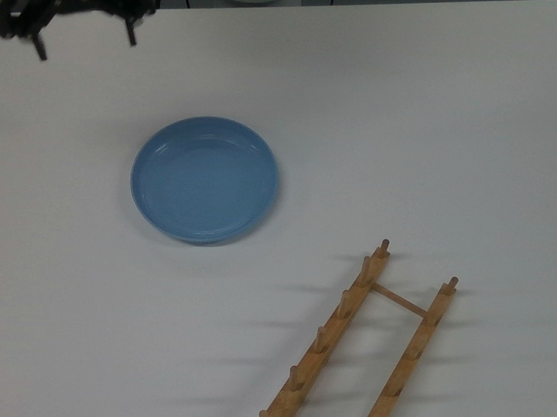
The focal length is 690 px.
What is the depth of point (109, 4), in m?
0.67
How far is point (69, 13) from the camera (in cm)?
67.4
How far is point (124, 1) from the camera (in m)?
0.70
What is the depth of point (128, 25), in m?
0.71
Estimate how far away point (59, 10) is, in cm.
65.5
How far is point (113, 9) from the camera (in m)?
0.68
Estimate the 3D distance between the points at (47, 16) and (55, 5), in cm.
1.9
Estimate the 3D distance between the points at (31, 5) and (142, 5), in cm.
10.6
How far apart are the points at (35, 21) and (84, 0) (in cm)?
5.5
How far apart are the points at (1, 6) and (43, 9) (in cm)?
3.6
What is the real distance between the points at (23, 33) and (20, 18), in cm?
1.6
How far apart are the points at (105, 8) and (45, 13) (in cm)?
5.6
